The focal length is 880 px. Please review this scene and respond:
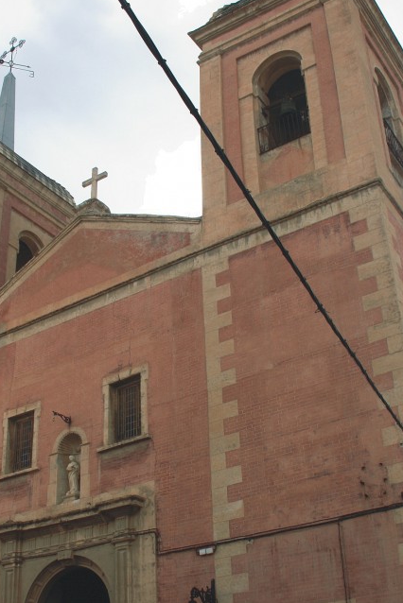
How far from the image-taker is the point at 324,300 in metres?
15.6

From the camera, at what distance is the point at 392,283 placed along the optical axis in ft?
49.5

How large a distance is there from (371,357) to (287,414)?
173cm

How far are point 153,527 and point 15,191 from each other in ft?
40.7

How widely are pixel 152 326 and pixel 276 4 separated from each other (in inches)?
311

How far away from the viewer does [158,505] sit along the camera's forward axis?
15812 millimetres

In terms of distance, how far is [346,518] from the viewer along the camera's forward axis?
1360cm

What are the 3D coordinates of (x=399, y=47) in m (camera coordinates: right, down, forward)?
(4.73, -6.06, 21.72)

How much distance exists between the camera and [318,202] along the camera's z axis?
1667 centimetres

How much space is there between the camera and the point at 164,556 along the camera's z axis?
50.2 feet

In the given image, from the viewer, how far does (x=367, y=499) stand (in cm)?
1355

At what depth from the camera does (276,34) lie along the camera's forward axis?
1984cm

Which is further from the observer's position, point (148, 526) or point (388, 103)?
point (388, 103)

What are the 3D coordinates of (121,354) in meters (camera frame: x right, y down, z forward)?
(-1.64, 1.10, 17.96)

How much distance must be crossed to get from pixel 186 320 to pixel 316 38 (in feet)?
22.3

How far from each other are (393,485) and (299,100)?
9.53 m

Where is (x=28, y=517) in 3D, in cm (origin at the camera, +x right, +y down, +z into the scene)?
(-347, 435, 1739)

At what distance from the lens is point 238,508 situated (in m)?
14.8

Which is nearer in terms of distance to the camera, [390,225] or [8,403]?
[390,225]

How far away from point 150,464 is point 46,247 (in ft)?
22.2

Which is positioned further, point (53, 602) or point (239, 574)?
point (53, 602)
